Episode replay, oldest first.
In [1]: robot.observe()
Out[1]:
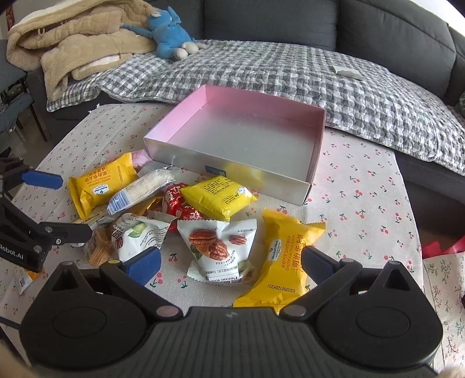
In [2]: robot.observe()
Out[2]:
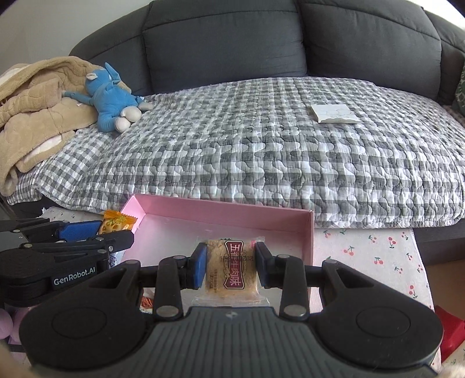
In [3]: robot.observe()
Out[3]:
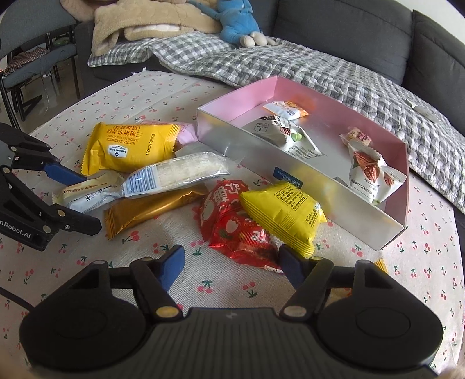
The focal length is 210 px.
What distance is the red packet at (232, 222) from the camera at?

It's 15.5 cm away.

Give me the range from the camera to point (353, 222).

Maybe 18.6 cm.

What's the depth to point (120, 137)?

20.3 cm from the camera.

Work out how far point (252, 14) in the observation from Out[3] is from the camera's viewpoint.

Its depth is about 67.5 cm.

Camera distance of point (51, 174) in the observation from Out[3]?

Roughly 16.5 cm from the viewpoint.

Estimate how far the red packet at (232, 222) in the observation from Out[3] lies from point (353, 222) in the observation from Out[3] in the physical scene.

My estimate is 12.2 cm.

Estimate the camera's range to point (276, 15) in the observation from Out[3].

Point (276, 15) in the observation from Out[3] sits about 64.9 cm away.

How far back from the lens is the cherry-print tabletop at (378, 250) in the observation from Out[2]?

Estimated at 23.0 cm.

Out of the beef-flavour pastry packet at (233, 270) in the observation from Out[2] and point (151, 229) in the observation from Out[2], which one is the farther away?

Point (151, 229) in the observation from Out[2] is deeper.

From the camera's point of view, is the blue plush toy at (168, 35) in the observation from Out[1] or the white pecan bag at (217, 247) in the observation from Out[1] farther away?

The blue plush toy is the more distant one.

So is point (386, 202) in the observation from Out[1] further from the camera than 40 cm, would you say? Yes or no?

no

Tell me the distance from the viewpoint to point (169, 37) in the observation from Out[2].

Approximately 59.2 cm.

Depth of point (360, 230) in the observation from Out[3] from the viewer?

Looks like 18.4 cm.

